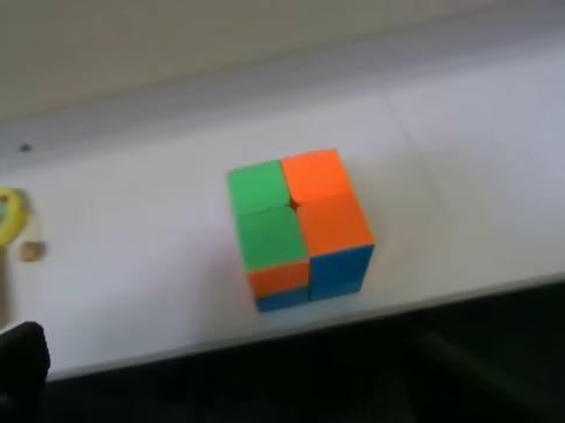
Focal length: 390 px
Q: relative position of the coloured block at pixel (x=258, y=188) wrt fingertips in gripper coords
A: Roughly 10 mm to the right, 3 mm up and 83 mm forward.
